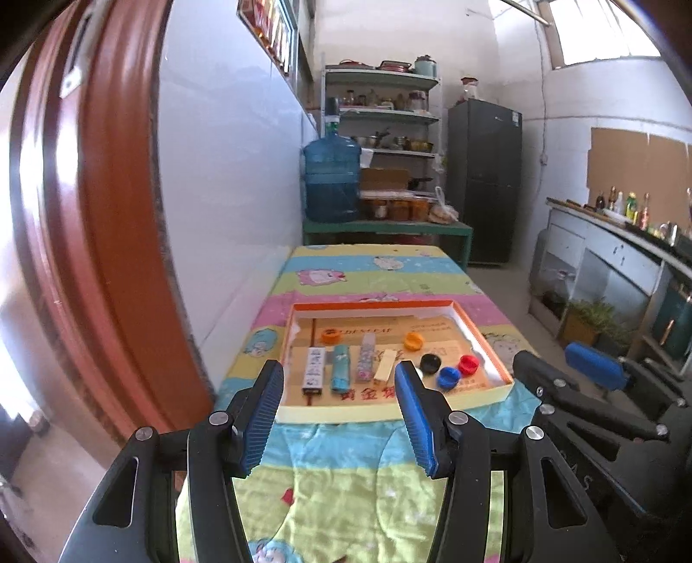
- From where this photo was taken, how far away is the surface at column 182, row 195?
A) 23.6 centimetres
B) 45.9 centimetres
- A)
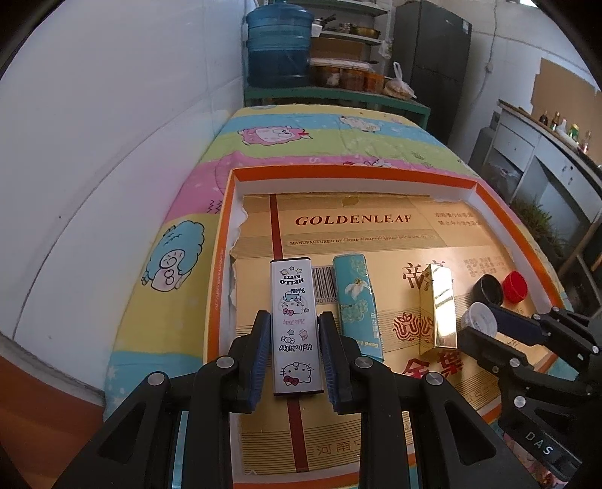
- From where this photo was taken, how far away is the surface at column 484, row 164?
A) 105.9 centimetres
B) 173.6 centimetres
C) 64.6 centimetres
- A)
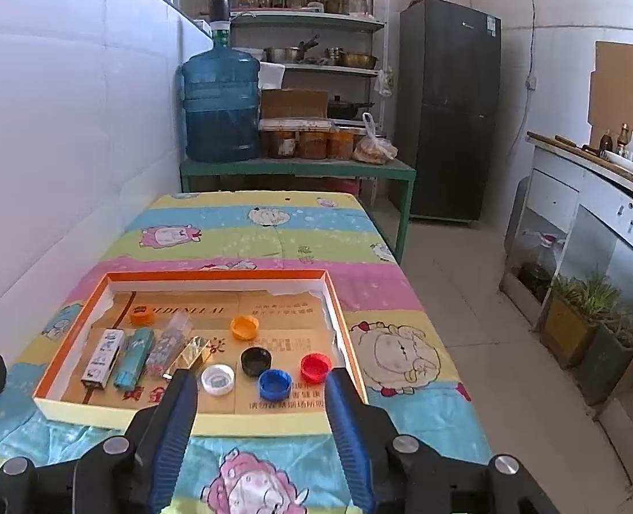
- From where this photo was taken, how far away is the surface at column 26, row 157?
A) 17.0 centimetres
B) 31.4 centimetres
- B)
